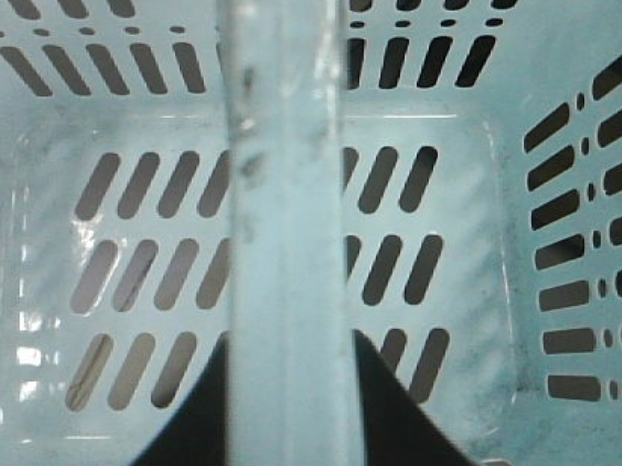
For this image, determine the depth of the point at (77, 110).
33.5 cm

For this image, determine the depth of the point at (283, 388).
8.2 cm

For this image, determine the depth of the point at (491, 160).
33.5 cm

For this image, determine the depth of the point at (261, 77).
8.8 cm

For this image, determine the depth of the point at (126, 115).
33.9 cm

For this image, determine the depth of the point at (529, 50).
27.6 cm

